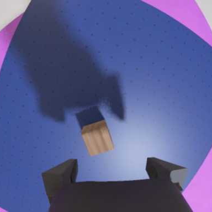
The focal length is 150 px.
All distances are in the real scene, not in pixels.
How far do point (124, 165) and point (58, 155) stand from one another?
0.096 metres

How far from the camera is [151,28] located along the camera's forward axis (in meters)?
0.168

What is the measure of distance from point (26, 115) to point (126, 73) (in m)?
0.142

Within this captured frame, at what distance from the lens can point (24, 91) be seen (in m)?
0.171

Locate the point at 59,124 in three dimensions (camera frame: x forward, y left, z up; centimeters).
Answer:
(18.1, 6.0, -2.4)

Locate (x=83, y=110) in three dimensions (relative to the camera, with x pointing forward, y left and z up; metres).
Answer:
(0.180, 0.028, -0.006)

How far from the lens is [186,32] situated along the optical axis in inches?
6.71

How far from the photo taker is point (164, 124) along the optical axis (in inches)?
7.52

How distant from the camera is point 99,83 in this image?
0.176 metres

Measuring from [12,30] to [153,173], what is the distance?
237 mm

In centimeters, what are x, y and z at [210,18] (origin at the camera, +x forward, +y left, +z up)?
(82.5, -84.5, 69.2)

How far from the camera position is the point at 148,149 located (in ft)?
0.643

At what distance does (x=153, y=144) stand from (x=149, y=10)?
0.184 meters

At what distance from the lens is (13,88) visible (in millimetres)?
169

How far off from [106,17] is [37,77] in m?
0.117

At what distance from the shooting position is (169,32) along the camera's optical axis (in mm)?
170

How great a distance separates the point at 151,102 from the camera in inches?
7.25

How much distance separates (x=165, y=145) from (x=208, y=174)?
143 millimetres

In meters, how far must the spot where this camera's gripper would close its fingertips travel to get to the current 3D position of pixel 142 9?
0.191
